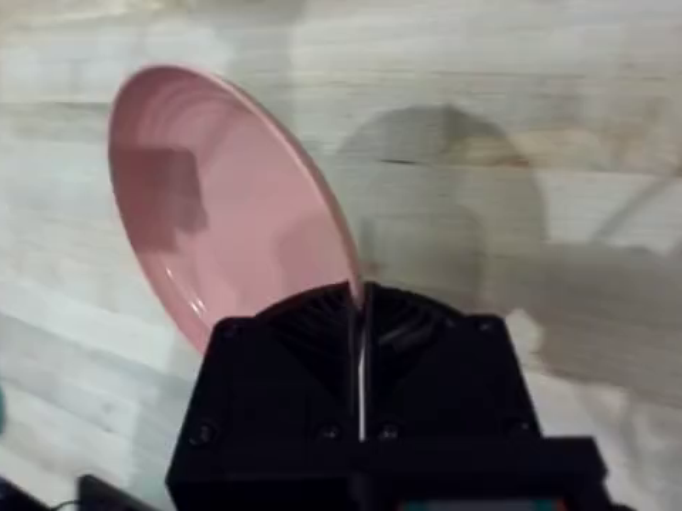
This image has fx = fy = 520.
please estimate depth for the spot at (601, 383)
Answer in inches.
13.1
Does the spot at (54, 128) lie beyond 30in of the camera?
No
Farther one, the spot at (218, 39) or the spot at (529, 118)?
spot at (218, 39)
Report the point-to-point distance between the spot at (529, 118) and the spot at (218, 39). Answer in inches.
11.9
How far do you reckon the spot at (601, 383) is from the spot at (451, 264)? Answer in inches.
4.9
